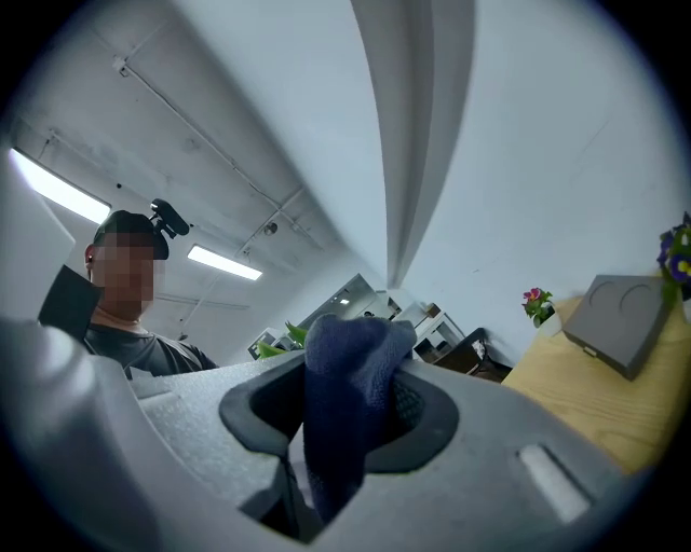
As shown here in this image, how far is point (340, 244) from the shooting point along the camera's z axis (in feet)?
11.975

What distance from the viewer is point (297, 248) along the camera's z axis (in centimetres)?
343.3

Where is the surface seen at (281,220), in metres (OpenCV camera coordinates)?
(-1.006, -0.880, 2.576)

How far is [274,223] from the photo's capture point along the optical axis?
6.982ft

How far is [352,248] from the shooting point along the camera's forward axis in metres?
2.845

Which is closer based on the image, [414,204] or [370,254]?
[414,204]

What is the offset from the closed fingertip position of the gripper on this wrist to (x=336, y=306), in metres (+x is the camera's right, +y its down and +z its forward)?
(-0.231, 1.564, 7.536)

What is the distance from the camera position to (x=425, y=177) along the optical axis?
22.15 inches

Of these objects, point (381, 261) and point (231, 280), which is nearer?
point (381, 261)

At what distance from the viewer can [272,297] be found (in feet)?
12.509

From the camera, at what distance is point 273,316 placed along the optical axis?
12.152ft

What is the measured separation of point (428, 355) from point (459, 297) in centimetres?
212.6

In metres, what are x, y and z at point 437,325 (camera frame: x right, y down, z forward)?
(1.013, 0.550, 1.524)

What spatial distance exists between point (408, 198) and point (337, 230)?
6.439 ft

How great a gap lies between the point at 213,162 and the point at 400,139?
202.8 cm

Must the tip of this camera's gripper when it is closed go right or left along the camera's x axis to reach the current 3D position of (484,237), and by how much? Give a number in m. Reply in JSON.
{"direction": "right", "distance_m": 0.569}

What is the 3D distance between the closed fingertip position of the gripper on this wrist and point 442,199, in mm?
733

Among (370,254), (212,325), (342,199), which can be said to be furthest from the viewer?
(212,325)

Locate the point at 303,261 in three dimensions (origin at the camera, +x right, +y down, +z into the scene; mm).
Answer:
(-885, -270, 3798)

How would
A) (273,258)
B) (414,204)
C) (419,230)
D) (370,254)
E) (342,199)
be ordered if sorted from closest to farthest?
(414,204)
(419,230)
(342,199)
(370,254)
(273,258)

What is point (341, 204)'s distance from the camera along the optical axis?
1284 mm

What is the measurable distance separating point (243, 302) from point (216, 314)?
760 mm

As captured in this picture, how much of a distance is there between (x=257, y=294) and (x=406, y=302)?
11.554 feet

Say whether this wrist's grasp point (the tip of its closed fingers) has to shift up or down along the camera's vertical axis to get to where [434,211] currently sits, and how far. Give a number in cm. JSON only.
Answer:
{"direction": "up", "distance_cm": 34.2}

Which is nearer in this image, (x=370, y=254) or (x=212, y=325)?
(x=370, y=254)

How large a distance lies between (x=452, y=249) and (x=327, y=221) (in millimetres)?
2442

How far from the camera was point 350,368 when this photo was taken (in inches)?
2.98
